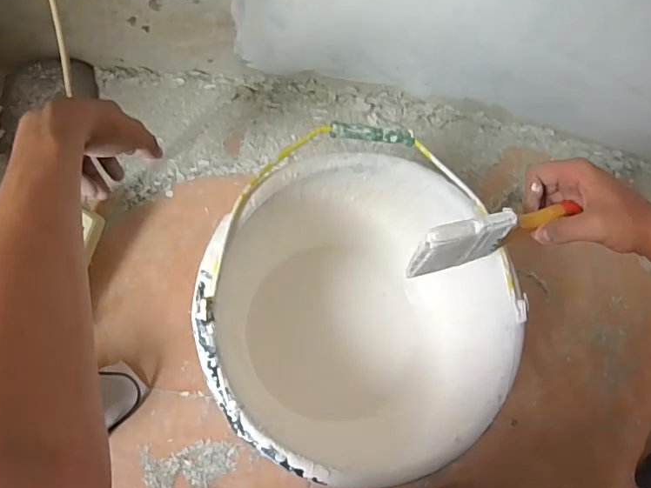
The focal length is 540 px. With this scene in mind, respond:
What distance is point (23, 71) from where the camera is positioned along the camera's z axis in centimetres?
61.2

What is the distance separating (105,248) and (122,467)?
26.5 centimetres

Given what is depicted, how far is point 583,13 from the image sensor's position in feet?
1.666

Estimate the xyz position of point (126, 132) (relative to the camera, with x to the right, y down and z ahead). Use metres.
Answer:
(-0.151, -0.089, 0.386)

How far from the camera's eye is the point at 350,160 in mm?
477

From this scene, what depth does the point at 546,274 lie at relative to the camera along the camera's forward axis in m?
0.722

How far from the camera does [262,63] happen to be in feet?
2.181

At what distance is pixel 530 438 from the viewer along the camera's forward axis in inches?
25.92

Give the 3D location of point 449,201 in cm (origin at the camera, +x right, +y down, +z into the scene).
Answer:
(11.6, -4.0, 48.9)

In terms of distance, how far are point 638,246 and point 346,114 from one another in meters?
0.445

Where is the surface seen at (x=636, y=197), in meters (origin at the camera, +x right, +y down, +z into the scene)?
(0.247, -0.042, 0.370)

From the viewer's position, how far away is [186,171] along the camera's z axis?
2.143 feet

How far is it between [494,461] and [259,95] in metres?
0.576

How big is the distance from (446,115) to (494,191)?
0.129 metres

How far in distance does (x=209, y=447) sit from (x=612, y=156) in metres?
0.766

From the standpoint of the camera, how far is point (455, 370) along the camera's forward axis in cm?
52.4

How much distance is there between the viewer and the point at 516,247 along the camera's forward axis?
0.715m
